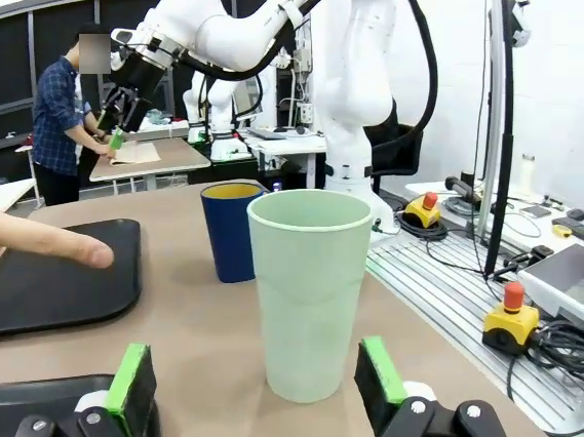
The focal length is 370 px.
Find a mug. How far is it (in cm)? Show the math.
Location: (230, 230)
Edge pixels: (234, 182), (234, 282)
Size in pixels = 282 - 182 = 100 px
Physical size ~ 13.3 cm
Distance from the camera = focal length * physical size / size in pixels = 370 * 13.3 / 100 = 49.2 cm
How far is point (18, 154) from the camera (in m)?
4.244
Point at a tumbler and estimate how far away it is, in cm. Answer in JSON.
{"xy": [312, 291], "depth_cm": 23.7}
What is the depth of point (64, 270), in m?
0.526
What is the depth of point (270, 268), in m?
0.245
